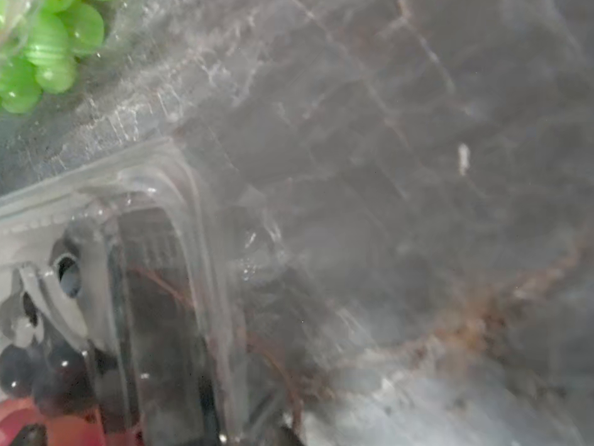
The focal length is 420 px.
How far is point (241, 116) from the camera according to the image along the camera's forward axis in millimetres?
140

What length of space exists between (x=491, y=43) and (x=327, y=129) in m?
0.04

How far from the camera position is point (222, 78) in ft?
0.46

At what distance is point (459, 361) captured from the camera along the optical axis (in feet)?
0.41

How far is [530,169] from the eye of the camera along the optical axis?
115 millimetres

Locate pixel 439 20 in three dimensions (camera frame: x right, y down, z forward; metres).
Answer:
(0.032, -0.047, 0.118)

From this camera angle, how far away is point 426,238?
4.87 inches

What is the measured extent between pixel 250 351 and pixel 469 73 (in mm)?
96

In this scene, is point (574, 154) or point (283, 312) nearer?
point (574, 154)

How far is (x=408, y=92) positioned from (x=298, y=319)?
67 millimetres

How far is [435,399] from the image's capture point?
0.13 metres

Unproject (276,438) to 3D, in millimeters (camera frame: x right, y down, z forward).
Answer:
(-5, 42, 94)

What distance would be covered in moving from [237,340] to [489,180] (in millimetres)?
84

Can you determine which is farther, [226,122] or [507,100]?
[226,122]

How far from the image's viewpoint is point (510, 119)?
0.378 feet

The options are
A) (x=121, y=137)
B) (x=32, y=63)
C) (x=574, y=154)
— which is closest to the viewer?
(x=574, y=154)

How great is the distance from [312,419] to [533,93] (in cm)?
9.9

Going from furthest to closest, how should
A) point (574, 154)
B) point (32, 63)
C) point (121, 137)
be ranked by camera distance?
point (121, 137), point (32, 63), point (574, 154)

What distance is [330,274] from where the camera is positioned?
13.4 cm

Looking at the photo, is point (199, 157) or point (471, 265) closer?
point (471, 265)

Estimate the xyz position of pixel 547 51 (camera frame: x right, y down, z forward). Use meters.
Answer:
(0.051, -0.035, 0.112)

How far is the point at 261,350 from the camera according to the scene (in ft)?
0.47
